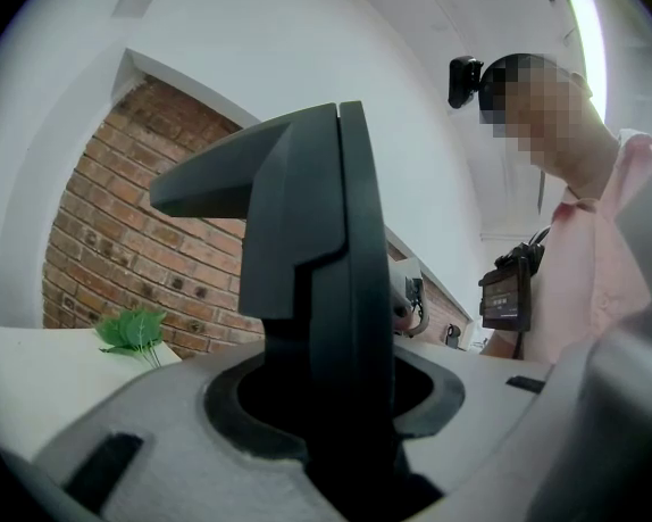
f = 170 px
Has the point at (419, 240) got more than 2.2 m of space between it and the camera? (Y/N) N.
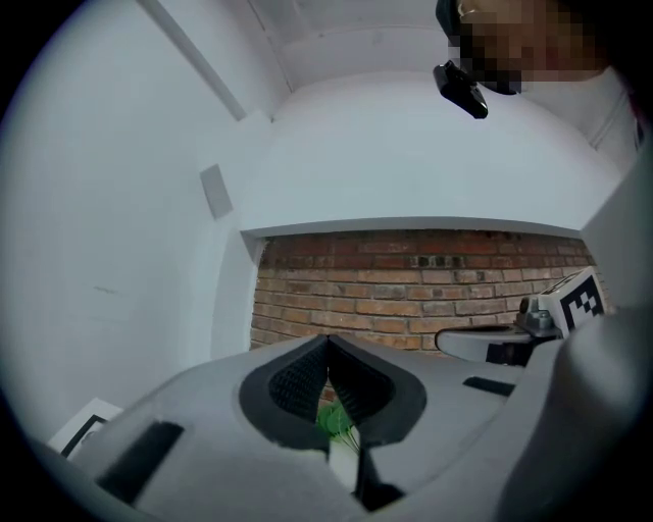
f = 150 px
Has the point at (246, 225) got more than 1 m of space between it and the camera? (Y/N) N.
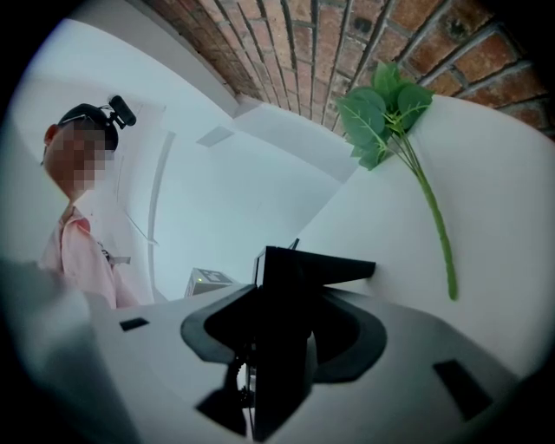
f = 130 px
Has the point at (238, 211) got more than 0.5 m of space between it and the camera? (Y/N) Y.
